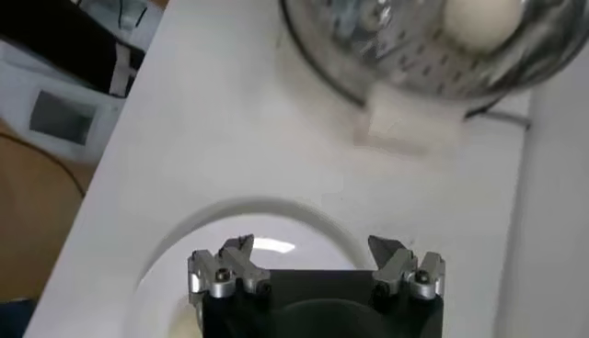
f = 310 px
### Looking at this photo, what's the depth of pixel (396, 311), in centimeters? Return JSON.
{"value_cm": 13.8}

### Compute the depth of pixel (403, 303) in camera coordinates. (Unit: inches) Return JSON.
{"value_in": 5.7}

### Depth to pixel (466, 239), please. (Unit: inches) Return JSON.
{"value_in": 17.6}

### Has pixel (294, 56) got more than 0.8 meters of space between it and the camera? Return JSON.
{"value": false}

